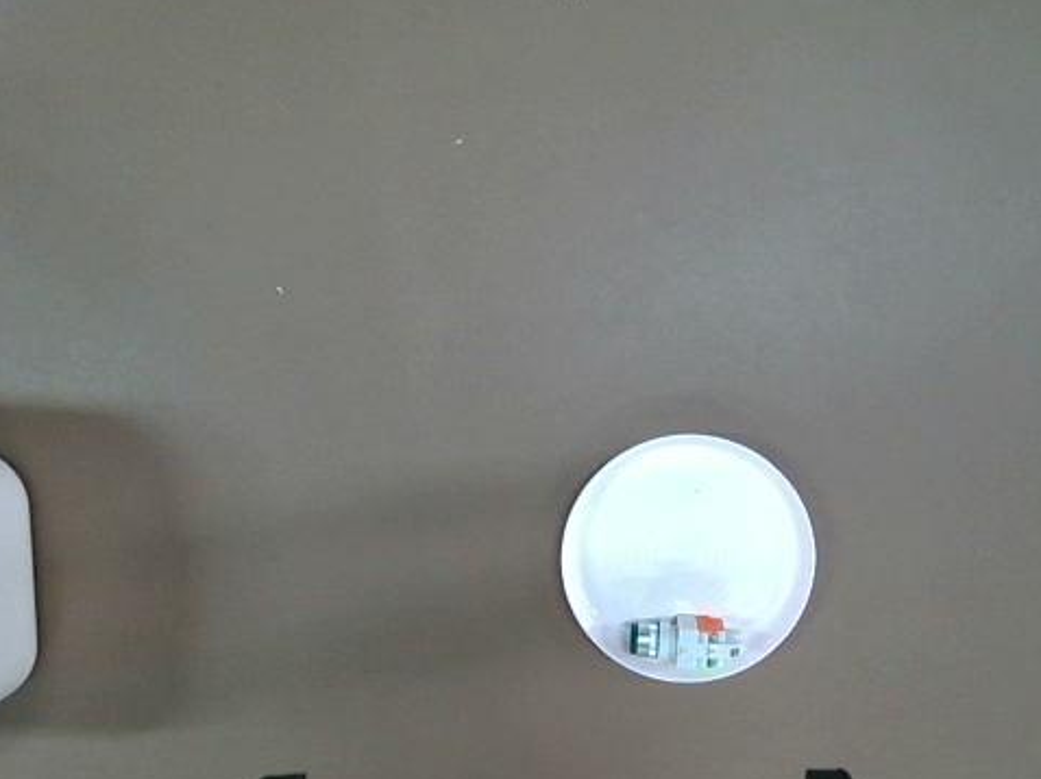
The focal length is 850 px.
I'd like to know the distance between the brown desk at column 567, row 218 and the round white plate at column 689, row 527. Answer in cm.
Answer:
24.0 centimetres
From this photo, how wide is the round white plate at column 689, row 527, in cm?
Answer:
18.7 centimetres
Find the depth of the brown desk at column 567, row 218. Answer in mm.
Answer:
603 millimetres
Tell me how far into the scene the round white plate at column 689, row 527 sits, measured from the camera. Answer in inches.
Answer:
24.6 inches
